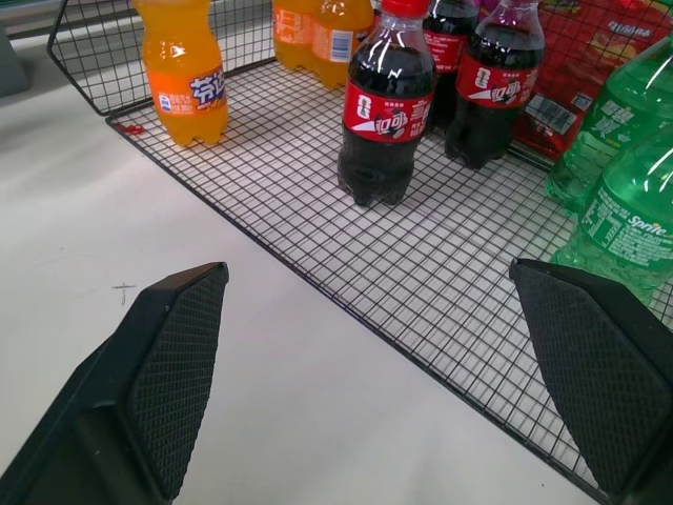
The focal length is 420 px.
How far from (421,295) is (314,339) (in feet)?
0.267

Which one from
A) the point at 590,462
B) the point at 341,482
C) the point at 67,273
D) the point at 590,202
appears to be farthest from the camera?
the point at 67,273

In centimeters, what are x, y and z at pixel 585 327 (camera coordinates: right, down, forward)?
(4.5, 1.3, 7.2)

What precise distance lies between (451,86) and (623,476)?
362 mm

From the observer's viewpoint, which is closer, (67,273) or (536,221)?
(67,273)

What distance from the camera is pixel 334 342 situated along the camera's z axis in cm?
25.2

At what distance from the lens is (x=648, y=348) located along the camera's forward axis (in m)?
0.061

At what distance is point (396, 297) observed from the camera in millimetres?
281

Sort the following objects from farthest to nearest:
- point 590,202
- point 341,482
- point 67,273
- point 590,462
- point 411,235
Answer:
point 411,235 → point 67,273 → point 590,202 → point 341,482 → point 590,462

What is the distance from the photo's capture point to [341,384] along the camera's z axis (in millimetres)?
233

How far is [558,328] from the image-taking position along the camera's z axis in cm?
8.0

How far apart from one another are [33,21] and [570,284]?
50.4 centimetres

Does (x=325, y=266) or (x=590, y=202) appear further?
(x=325, y=266)

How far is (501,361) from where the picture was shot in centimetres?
25.3

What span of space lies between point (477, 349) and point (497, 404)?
3.5 centimetres

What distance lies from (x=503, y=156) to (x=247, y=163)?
24.6 centimetres

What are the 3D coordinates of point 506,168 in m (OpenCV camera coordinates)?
(0.167, -0.079, 0.393)

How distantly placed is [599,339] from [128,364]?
0.075m

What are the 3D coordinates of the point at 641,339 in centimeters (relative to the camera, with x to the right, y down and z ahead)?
(4.8, 1.3, 6.3)

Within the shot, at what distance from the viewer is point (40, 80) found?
1.389 feet

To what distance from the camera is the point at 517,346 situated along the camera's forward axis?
0.856ft

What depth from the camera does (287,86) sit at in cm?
45.9
